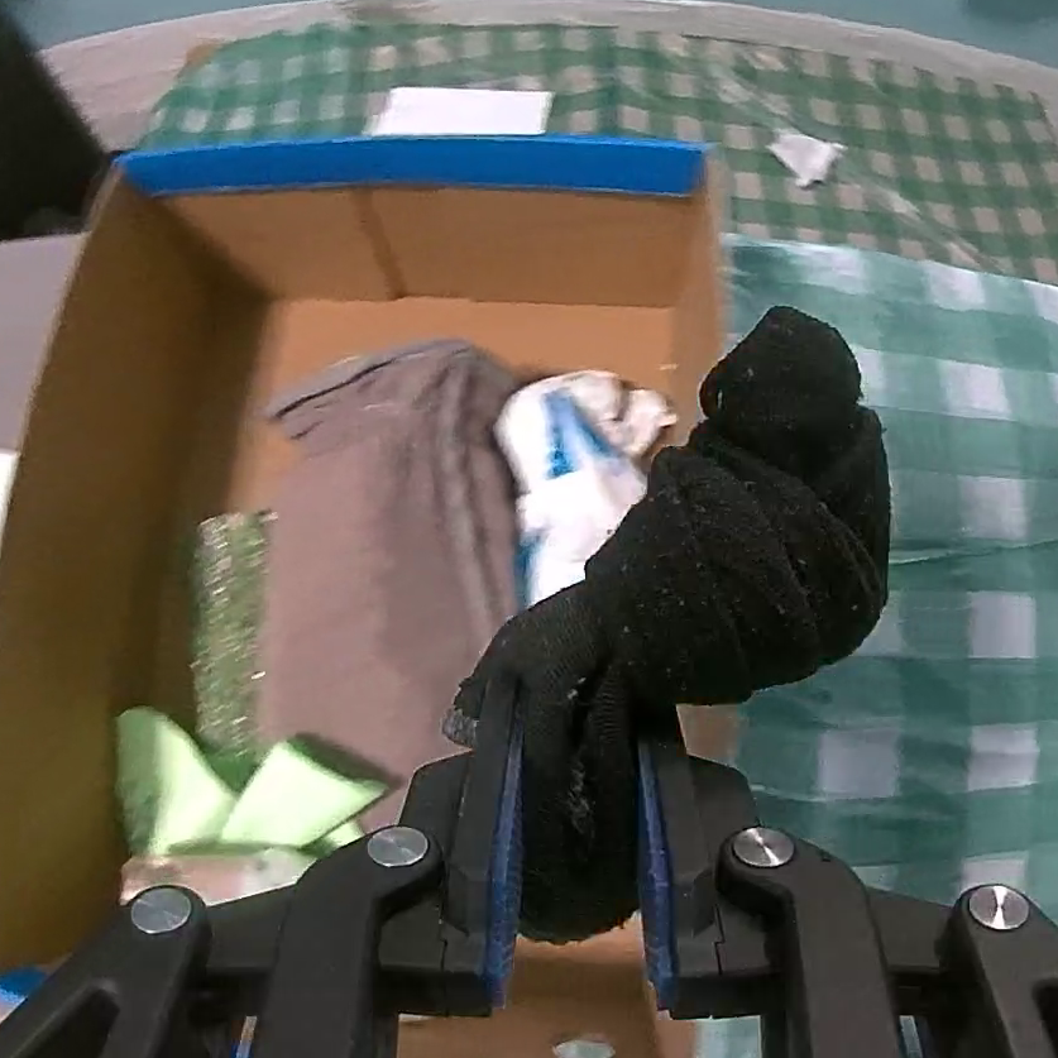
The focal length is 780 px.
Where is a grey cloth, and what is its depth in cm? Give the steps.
Location: (396, 526)
Endpoints: (383, 772), (396, 350)
Size in the image = √((396 − 383)² + (772 − 350)²) = 422 px
Real size ≈ 14.6 cm
Distance = focal length × real size ÷ size in the image = 780 × 14.6 ÷ 422 = 27.0 cm
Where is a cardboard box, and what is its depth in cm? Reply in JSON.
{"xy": [228, 274], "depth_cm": 32.4}
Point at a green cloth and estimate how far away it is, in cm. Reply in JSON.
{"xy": [951, 167], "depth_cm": 77.7}
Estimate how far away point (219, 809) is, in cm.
25.1
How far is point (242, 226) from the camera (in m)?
0.287
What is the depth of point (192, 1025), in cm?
5.7
